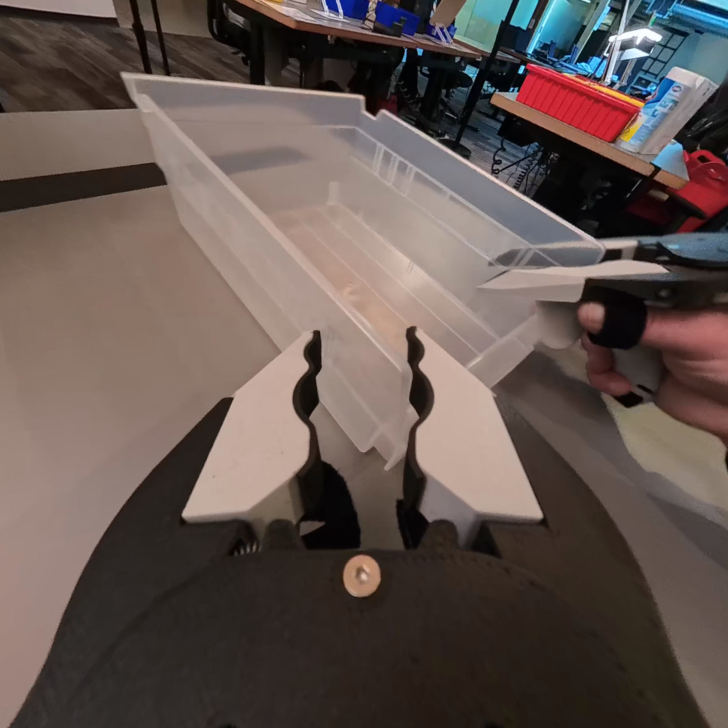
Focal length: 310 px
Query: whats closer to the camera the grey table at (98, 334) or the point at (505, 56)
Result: grey table at (98, 334)
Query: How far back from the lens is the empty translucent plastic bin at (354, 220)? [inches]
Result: 14
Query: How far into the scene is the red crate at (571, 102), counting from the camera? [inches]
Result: 44
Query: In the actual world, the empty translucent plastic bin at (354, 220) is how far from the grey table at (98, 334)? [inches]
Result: 11
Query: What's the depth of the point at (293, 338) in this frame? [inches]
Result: 8
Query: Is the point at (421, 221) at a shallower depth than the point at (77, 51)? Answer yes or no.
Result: Yes
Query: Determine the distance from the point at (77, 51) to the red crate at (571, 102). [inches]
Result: 147
